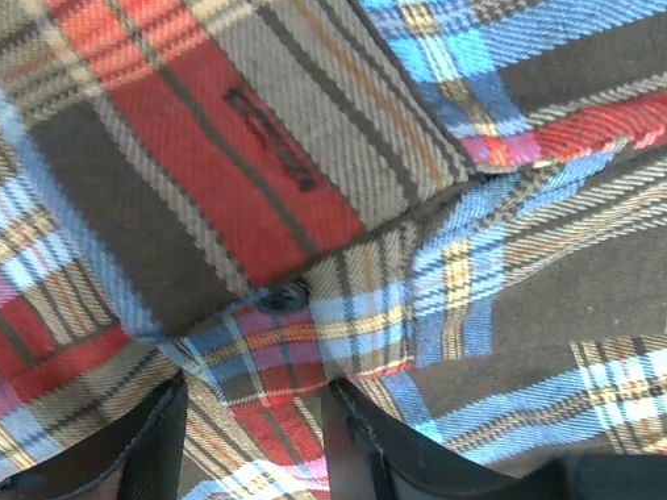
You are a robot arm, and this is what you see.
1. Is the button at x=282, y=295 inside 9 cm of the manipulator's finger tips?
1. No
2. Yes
2
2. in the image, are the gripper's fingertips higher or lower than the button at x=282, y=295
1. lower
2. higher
1
